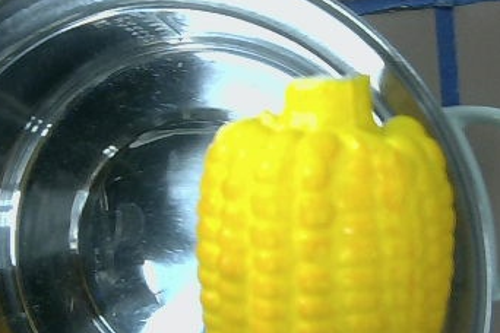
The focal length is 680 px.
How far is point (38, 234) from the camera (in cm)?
33.3
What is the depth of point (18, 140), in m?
0.31
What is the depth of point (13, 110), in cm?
29.5
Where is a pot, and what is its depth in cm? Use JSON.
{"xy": [18, 259], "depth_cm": 32.5}
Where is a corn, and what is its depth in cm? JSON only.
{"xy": [326, 218], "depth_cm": 12.2}
